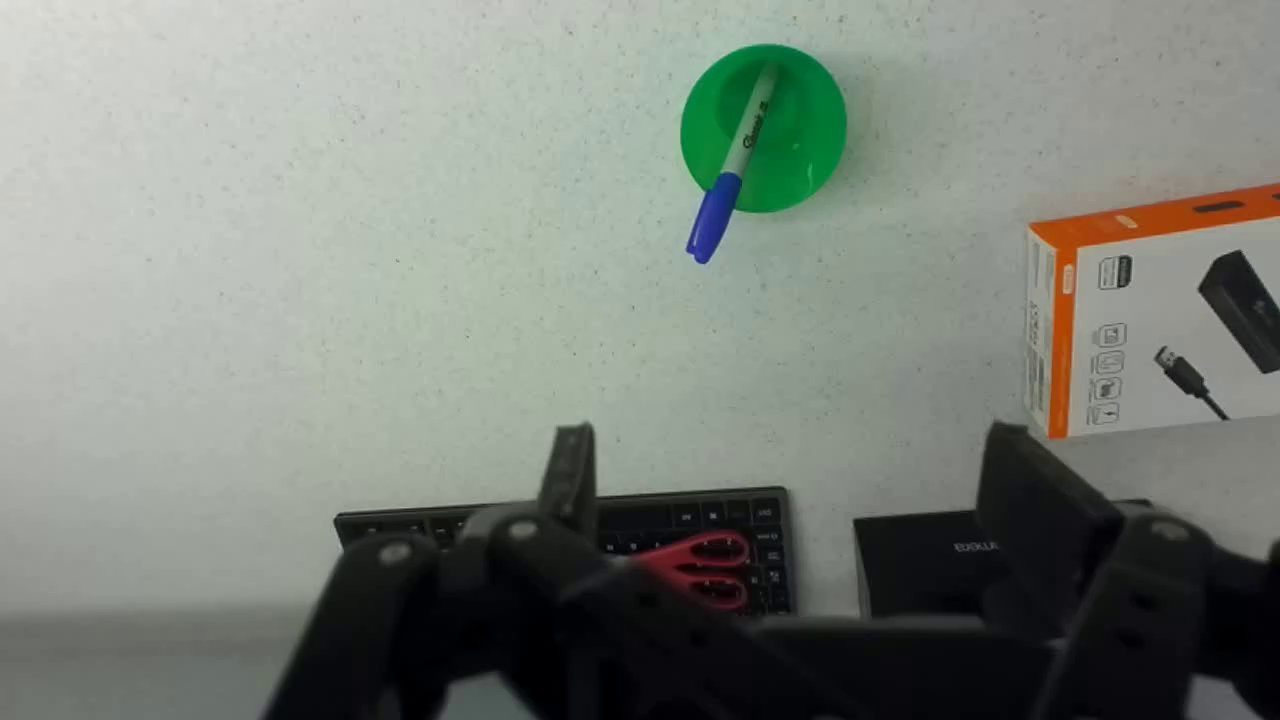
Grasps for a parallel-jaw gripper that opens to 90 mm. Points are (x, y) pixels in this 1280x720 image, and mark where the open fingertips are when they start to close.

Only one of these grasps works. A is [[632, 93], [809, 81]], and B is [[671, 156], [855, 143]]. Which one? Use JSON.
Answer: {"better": "B", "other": "finger_hits_object"}

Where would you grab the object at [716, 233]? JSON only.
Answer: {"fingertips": [[673, 154], [857, 120]]}

